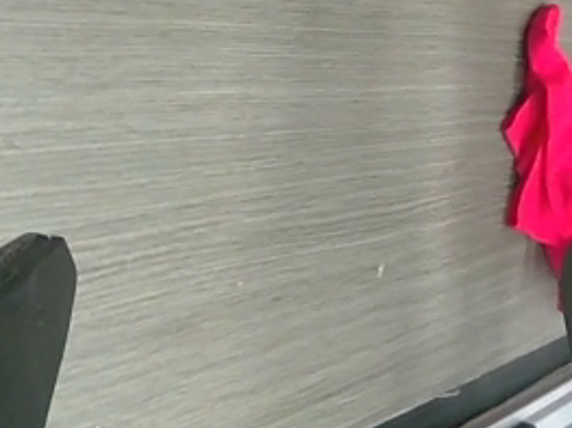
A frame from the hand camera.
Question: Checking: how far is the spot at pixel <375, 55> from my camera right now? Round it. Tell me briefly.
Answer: Relative to the camera, the spot at pixel <375, 55> sits at a depth of 46 centimetres.

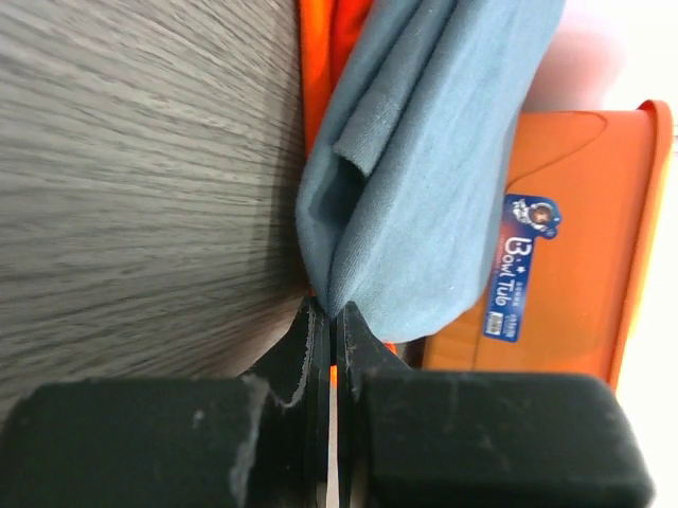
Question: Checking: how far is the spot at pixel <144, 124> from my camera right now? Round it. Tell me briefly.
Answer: Relative to the camera, the spot at pixel <144, 124> sits at a depth of 8 centimetres.

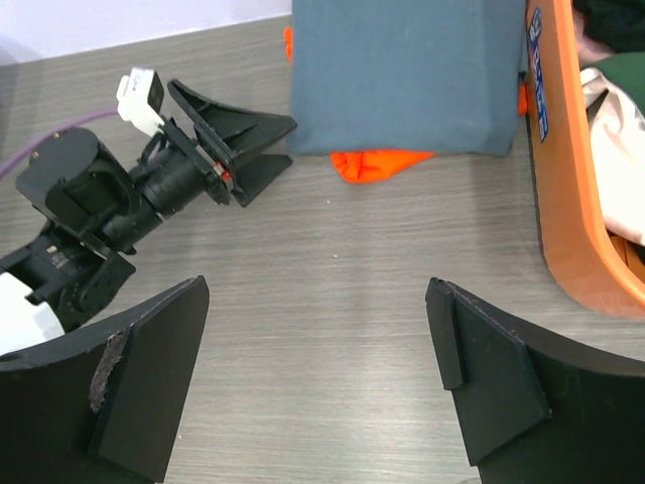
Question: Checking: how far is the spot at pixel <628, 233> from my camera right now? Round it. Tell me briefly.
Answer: Relative to the camera, the spot at pixel <628, 233> sits at a depth of 30 centimetres.

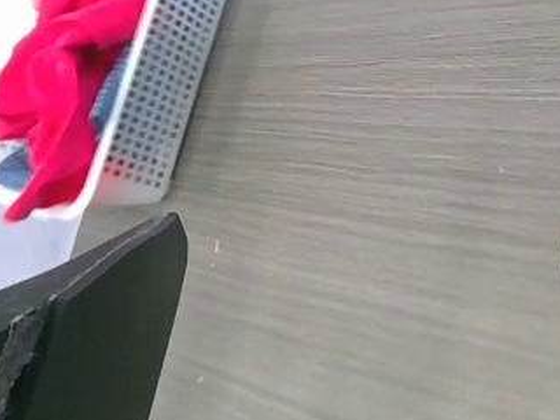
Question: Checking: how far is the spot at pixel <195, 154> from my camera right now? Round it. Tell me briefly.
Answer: Relative to the camera, the spot at pixel <195, 154> sits at a depth of 71 centimetres.

